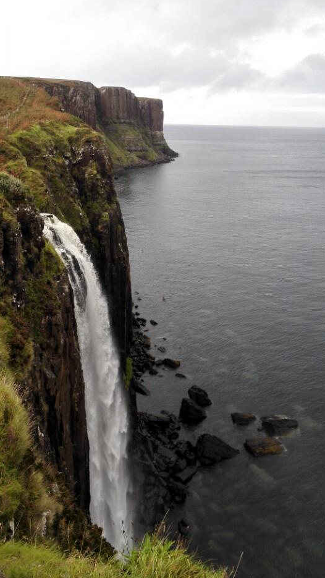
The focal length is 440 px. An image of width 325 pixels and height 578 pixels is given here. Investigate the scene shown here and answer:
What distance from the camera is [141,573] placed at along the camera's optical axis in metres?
7.68

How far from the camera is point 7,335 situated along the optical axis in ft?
59.0

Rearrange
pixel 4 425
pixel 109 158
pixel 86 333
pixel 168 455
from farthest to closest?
pixel 109 158 > pixel 168 455 > pixel 86 333 > pixel 4 425

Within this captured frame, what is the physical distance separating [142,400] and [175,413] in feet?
12.8

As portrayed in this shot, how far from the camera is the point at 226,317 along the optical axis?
204 feet

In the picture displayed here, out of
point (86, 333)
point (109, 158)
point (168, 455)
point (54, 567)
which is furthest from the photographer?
point (109, 158)

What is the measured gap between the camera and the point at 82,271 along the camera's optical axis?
105 ft

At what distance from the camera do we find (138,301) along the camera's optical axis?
68.6 m

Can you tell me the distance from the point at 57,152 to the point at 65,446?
2957 centimetres

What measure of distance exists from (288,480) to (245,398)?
36.1 feet

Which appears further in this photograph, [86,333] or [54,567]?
[86,333]

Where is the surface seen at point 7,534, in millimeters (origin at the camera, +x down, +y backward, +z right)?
(5289, -9343, -3349)

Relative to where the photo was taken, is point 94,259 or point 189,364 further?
point 189,364

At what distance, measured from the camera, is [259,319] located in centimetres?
6079

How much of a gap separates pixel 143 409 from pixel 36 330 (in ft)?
85.7

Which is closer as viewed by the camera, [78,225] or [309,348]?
[78,225]

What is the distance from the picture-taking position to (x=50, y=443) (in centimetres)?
1973

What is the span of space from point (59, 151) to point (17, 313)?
27322mm

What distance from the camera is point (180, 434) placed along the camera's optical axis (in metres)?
41.7

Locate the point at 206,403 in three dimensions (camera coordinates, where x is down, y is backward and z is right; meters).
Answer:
(11.94, -45.31, 4.52)

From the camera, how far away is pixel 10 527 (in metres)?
9.65

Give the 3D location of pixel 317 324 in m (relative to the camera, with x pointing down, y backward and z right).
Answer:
(4.74, -58.81, 20.75)

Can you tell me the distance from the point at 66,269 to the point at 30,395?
37.2ft
